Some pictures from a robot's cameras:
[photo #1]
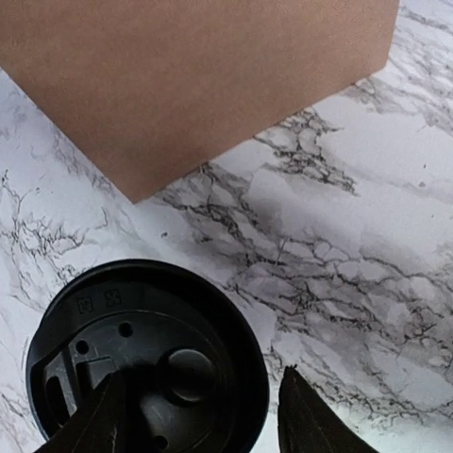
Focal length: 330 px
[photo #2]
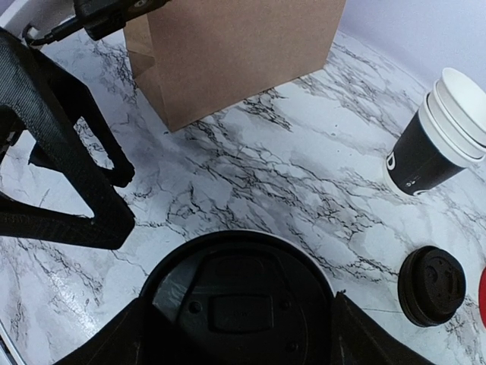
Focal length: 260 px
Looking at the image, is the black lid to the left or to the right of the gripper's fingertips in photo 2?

Right

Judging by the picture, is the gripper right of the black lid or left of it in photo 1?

Right

